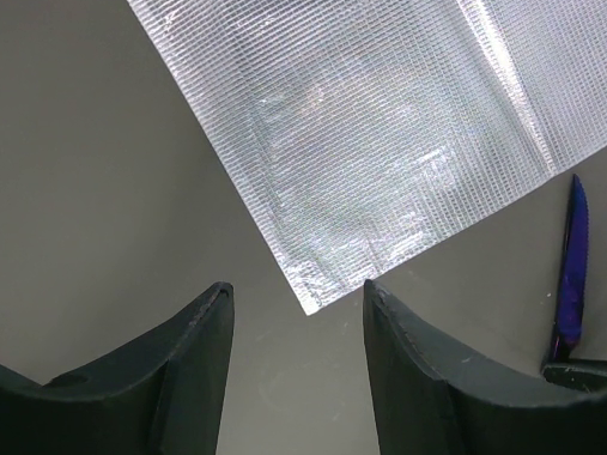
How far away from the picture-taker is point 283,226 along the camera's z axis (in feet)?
0.94

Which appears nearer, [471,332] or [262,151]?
[262,151]

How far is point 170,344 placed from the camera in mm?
92

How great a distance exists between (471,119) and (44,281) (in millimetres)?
276

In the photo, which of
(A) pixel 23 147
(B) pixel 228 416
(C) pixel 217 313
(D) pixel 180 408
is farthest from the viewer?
(B) pixel 228 416

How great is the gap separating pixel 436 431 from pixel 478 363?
0.75 inches

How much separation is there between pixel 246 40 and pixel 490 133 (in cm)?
15.8

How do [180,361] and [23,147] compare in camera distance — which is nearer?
[180,361]

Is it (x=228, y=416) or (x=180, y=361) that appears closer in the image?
(x=180, y=361)

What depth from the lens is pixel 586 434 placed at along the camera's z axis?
0.04 metres

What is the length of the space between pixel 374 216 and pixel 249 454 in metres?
0.18

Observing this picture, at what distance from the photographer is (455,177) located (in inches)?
11.60

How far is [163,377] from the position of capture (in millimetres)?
77

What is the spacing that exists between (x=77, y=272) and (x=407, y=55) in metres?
0.23

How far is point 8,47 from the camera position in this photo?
0.25m

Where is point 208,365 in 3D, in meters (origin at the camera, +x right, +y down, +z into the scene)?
(-0.022, 0.033, 0.109)

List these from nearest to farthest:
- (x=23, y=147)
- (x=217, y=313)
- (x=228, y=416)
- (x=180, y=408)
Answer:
(x=180, y=408), (x=217, y=313), (x=23, y=147), (x=228, y=416)

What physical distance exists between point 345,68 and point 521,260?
17.0cm

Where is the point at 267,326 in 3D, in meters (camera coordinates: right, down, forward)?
(-0.023, 0.063, 0.297)

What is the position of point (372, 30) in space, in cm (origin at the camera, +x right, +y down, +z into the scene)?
(4.0, -11.4, 27.1)

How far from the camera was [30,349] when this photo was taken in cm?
28.1

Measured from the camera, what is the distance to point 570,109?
0.966 ft

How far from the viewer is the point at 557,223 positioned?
31.0cm
